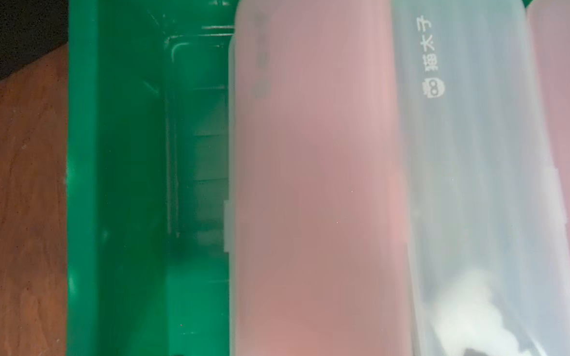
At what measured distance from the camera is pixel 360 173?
116 millimetres

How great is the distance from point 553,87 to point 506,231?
8.1 centimetres

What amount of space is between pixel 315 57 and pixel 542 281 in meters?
0.139

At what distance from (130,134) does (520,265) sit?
0.192m

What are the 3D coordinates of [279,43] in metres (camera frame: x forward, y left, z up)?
(0.133, 0.001, 0.050)

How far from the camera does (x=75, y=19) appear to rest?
14.7 cm

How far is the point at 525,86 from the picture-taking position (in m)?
0.153

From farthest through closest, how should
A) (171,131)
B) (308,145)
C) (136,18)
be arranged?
(171,131), (136,18), (308,145)

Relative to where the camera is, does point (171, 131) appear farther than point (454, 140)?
Yes

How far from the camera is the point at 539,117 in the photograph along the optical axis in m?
0.151

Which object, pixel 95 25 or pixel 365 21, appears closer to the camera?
pixel 365 21

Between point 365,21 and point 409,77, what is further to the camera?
point 409,77

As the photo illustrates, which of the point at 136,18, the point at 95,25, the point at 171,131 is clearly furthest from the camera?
the point at 171,131

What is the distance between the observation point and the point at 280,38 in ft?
0.435

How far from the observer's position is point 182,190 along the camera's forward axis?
194 mm

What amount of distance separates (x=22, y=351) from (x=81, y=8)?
0.169 m

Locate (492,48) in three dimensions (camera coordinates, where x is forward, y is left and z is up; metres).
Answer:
(0.155, -0.107, 0.062)

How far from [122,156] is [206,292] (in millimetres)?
79

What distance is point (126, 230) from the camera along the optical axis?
15.5 cm

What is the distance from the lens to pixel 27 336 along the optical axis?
0.634 ft

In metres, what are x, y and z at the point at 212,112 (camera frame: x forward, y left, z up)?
(0.199, 0.041, 0.036)

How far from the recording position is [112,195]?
148 millimetres

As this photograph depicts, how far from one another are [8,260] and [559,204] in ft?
0.956
